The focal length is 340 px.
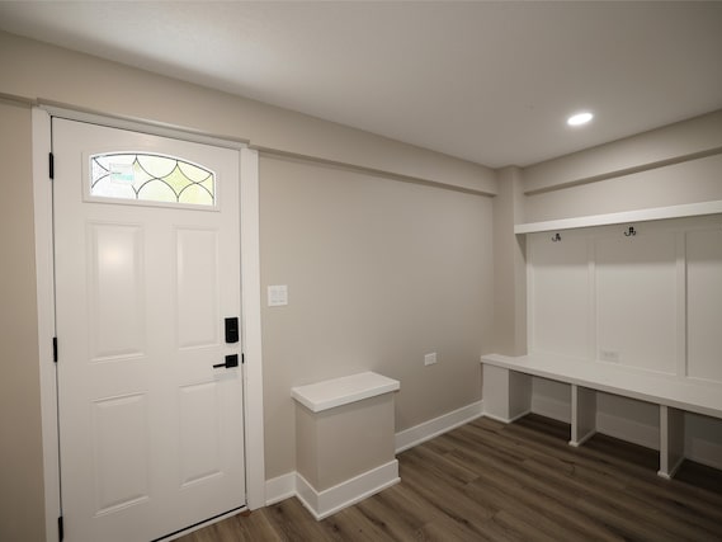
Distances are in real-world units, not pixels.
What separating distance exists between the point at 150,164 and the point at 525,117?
100 inches

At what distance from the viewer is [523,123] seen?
8.55ft

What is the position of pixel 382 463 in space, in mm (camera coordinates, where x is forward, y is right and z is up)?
(2475, 158, -1406)

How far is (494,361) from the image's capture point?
355 centimetres

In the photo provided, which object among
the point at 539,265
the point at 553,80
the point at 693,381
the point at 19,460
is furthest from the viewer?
the point at 539,265

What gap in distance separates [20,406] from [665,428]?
3.97 metres

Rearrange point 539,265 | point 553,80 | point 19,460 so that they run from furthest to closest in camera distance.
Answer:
point 539,265, point 553,80, point 19,460

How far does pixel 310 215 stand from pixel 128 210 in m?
1.10

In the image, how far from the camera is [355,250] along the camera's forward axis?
9.00ft

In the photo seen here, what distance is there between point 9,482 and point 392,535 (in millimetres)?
1954

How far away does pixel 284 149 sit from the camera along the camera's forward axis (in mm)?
2302

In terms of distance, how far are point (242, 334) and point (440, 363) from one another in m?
1.97

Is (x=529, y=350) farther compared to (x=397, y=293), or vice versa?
(x=529, y=350)

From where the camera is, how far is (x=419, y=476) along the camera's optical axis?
2579mm

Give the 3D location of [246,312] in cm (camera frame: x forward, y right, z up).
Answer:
(221, -74, -27)

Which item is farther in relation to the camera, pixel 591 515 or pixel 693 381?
pixel 693 381

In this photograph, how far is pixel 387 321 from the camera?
294 centimetres

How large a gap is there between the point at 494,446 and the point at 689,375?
5.42 ft

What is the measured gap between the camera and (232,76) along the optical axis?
6.36 ft

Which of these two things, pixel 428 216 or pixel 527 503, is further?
pixel 428 216

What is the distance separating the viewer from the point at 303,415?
230 cm

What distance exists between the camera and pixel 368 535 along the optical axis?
2.01m

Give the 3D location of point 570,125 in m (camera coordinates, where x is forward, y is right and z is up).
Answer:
(2.63, 1.62, 1.13)
